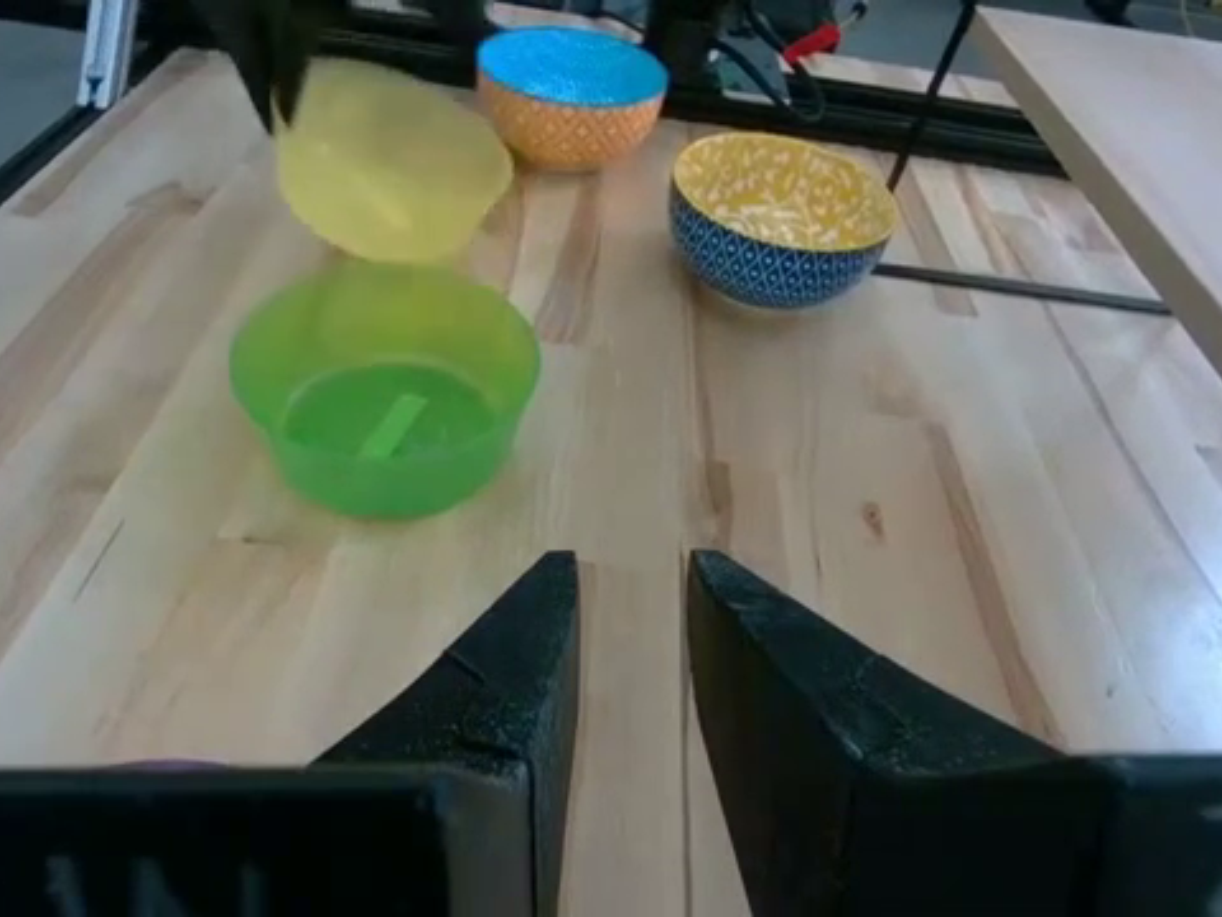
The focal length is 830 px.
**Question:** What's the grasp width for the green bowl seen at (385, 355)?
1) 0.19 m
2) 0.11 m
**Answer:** 2

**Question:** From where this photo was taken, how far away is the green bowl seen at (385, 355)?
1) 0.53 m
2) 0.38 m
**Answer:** 2

